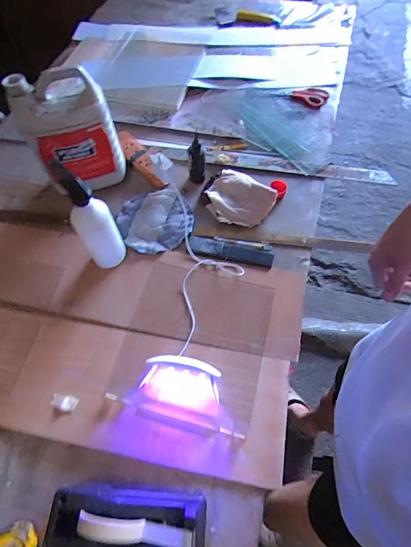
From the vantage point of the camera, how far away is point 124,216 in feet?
2.559

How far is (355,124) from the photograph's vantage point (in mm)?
2040

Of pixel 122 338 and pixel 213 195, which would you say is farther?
pixel 213 195

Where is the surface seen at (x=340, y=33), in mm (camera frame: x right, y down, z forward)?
(452, -807, 1145)

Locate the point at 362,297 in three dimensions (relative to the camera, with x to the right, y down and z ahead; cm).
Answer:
(69.7, 10.9, 153.5)

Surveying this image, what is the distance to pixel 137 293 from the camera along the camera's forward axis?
0.688m

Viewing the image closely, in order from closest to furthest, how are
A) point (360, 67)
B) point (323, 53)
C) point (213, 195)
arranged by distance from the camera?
point (213, 195)
point (323, 53)
point (360, 67)

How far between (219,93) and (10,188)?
0.628 metres

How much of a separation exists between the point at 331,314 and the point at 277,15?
46.00 inches

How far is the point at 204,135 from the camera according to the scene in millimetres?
895

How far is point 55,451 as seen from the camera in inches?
22.20

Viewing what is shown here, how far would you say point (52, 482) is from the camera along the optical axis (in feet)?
1.785

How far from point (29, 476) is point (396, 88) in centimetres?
270.7

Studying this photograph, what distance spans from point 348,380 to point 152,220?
0.504 m

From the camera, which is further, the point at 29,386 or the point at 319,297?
the point at 319,297

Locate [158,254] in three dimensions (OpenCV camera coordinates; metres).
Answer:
(-0.100, -0.041, 0.728)

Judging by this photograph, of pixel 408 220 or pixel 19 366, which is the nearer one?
pixel 408 220

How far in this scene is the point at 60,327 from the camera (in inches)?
26.00

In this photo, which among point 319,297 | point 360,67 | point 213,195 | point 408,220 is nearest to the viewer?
point 408,220

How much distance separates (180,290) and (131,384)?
8.00 inches

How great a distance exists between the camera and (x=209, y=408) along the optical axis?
58.4 cm

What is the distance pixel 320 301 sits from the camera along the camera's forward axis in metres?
1.523

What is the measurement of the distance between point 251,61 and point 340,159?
105.4 centimetres
